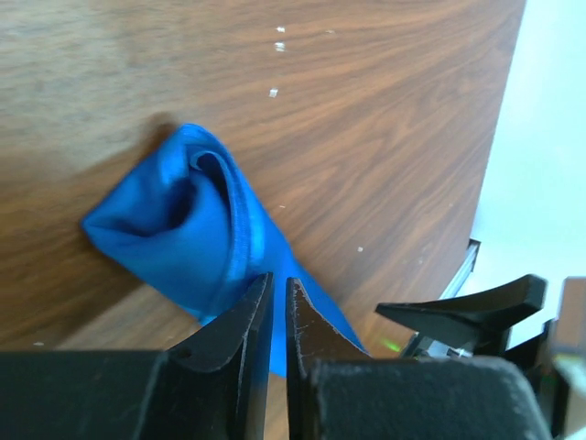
[request] i need the depth for the surface at (154, 125)
No need to be exact.
[reply] 0.13 metres
[request] i need the depth for the surface at (570, 250)
No need to be exact.
[reply] 0.59 metres
[request] i need the depth for the surface at (185, 283)
No need to be exact.
[reply] 0.13 metres
[request] i need the depth for the surface at (362, 271)
No need to be exact.
[reply] 0.32 metres
[request] i need the depth for the surface at (566, 100)
No need to be exact.
[reply] 0.50 metres
[request] i need the depth for the surface at (562, 379)
No need to be exact.
[reply] 0.17 metres
